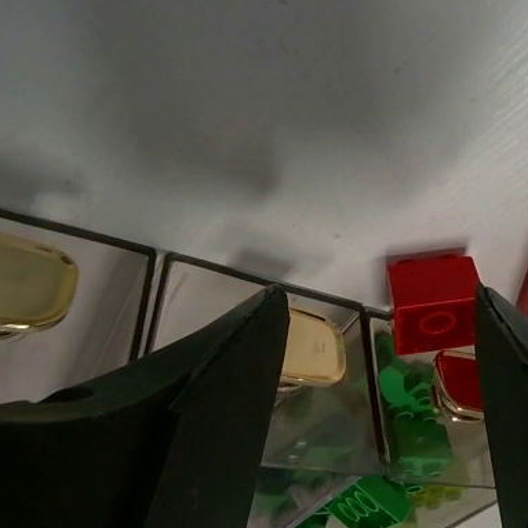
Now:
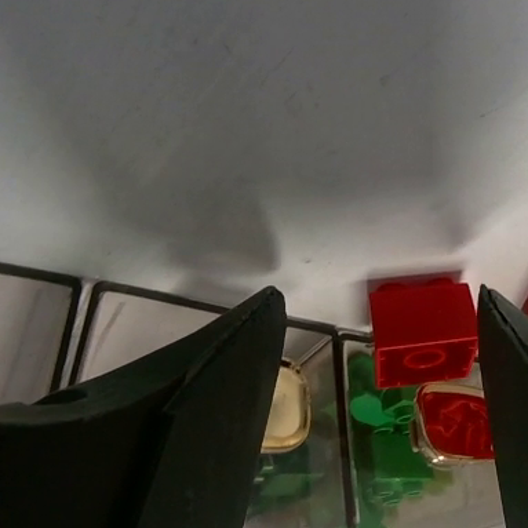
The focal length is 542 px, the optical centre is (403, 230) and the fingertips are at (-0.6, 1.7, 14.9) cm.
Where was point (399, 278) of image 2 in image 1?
[413, 254]
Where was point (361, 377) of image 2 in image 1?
[386, 354]
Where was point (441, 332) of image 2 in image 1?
[451, 297]
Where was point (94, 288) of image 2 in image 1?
[165, 258]
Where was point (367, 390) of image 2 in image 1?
[391, 364]
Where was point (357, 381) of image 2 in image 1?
[383, 358]
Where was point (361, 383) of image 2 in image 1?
[386, 360]
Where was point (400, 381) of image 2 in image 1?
[417, 347]
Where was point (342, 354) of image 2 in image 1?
[369, 331]
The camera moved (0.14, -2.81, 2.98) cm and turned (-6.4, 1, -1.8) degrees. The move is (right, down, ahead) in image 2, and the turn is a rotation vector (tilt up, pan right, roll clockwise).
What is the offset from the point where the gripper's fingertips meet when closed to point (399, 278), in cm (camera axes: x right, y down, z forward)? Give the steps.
In image 1: (413, 254)
Lens distortion: small
Without the rotation = (413, 254) rotated by (6.4, -1, 1.8) degrees = (404, 194)
Disparity in y = 194 - 278 = -84 px
Pixels from centre = 194 - 230 = -36 px
Depth = (focal length * move down - pixels from centre * move ahead) / disparity = (542 * (-2.81) - (-36) * 2.98) / (-84) = (-1523.02 - (-107.28)) / (-84) = -1415.74 / (-84) = 16.9 cm
Right of the camera = (x - centre x) * depth / focal length = (399 - 403) * 16.9 / 542 = -0.1 cm
Down from the camera = (y - centre y) * depth / focal length = (278 - 230) * 16.9 / 542 = 1.5 cm
From the fingertips = (right, down, depth) - fingertips = (-0.1, 1.5, 16.9) - (-0.6, 1.7, 14.9) = (0.5, -0.2, 2.0) cm
Between the fingers? maybe
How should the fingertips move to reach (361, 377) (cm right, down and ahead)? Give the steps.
In image 1: (386, 354)
Lens distortion: small
Without the rotation = (386, 354) rotated by (6.4, -1, 1.8) degrees = (374, 291)
Disparity in y = 291 - 377 = -86 px
Pixels from centre = 291 - 230 = 61 px
Depth = (focal length * move down - pixels from centre * move ahead) / disparity = (542 * (-2.81) - 61 * 2.98) / (-86) = (-1523.02 - 181.78) / (-86) = -1704.8 / (-86) = 19.8 cm
Right of the camera = (x - centre x) * depth / focal length = (361 - 403) * 19.8 / 542 = -1.5 cm
Down from the camera = (y - centre y) * depth / focal length = (377 - 230) * 19.8 / 542 = 5.4 cm
From the fingertips = (right, down, depth) - fingertips = (-1.5, 5.4, 19.8) - (-0.6, 1.7, 14.9) = (-0.9, 3.7, 4.9) cm
Between the fingers? no
